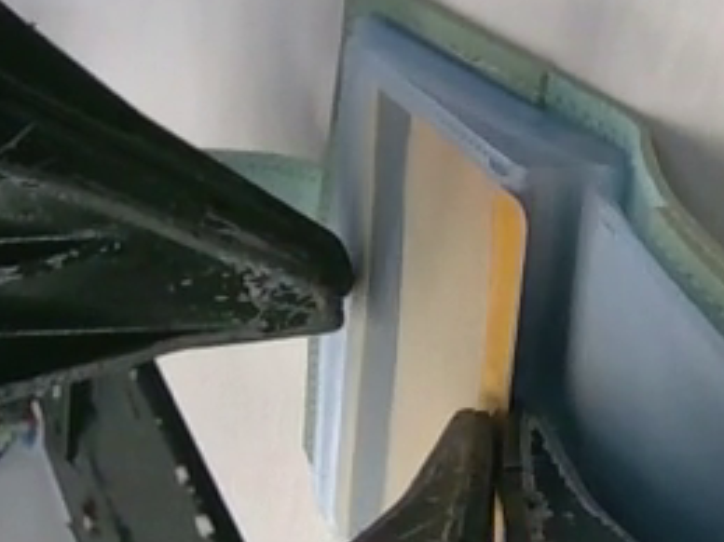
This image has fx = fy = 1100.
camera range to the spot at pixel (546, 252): 0.138m
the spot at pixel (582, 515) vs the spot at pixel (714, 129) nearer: the spot at pixel (582, 515)
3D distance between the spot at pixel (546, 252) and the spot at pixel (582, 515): 0.044m
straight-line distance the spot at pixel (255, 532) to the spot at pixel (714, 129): 0.193m
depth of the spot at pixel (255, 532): 0.285m
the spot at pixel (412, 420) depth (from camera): 0.175m
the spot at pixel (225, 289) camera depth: 0.180m
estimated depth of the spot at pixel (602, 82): 0.141m
